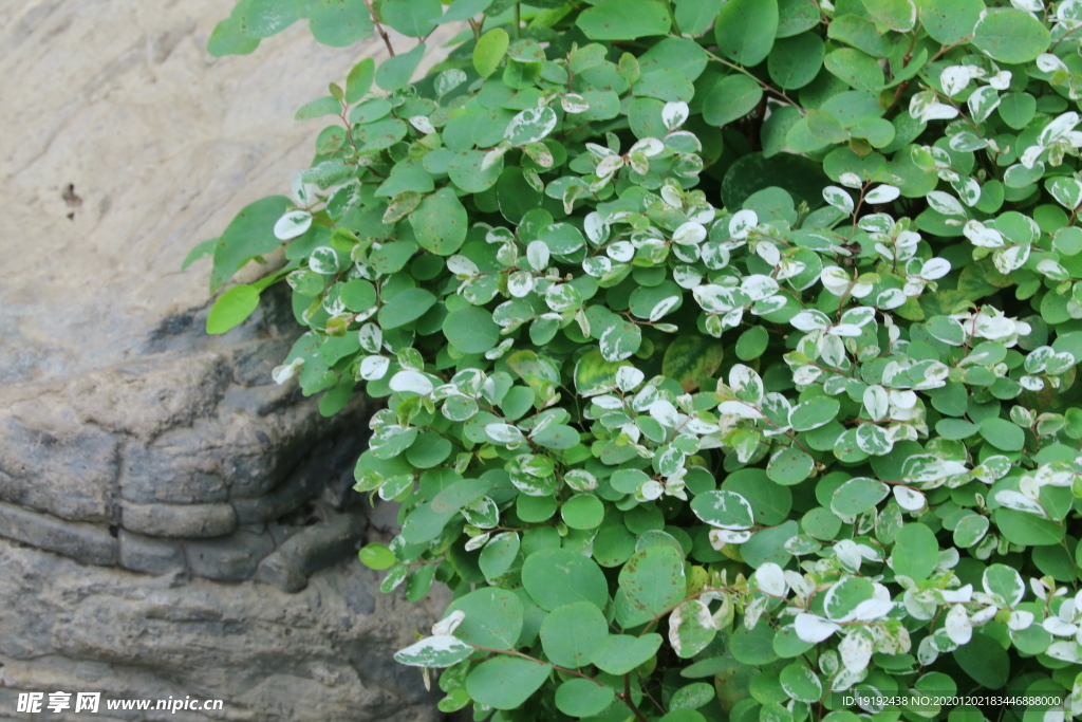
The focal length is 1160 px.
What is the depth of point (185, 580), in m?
0.782
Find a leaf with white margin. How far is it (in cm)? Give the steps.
Position in the image: (435, 651)
Opposite edges: (395, 658), (473, 646)
Size in the image = sqrt((473 - 395)^2 + (658 - 646)^2) = 79 px
Real size ≈ 3.8 cm
Depth = focal length * real size / size in the image = 1160 * 3.8 / 79 = 55.8 cm
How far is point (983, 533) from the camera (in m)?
0.578
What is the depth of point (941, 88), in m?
0.657
